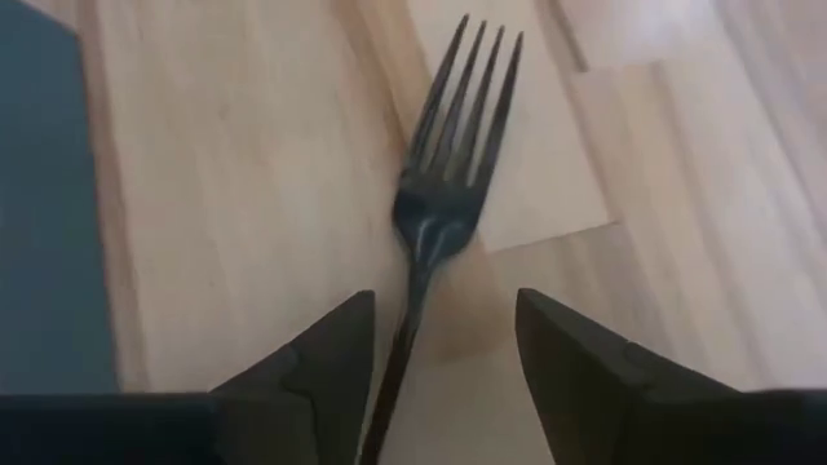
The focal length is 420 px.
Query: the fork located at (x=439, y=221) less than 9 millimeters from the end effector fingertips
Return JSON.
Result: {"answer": false}
